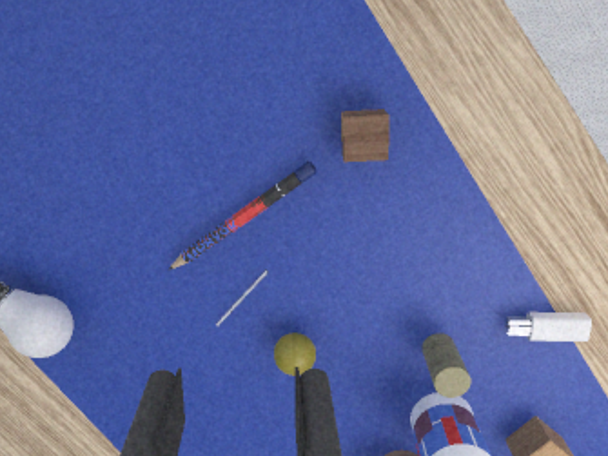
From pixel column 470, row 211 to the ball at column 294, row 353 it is fifteen centimetres.
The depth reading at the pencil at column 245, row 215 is thirty-eight centimetres.
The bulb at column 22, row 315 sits thirty-eight centimetres from the camera.
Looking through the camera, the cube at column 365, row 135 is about thirty-five centimetres away.
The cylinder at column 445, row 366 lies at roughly thirty-eight centimetres from the camera.
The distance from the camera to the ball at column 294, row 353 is thirty-nine centimetres.
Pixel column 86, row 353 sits forty-three centimetres from the camera.
